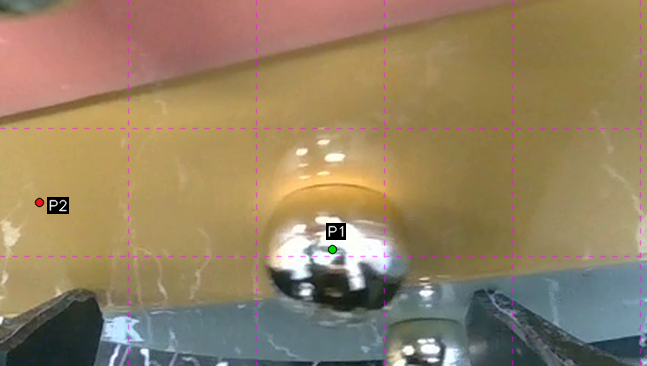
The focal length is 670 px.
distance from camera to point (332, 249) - 9.8 centimetres
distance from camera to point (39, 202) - 10.9 centimetres
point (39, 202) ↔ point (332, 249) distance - 5.0 centimetres
